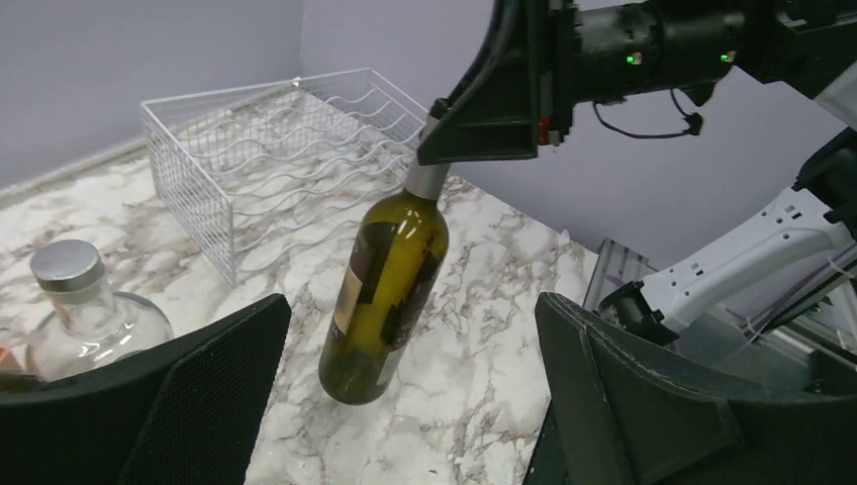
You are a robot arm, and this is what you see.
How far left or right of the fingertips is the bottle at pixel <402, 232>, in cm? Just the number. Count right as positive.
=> -1.3
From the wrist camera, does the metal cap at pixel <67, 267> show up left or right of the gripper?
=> left
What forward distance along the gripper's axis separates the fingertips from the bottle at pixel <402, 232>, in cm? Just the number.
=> 13.2
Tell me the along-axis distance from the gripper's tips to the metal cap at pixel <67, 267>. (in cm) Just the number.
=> 7.9
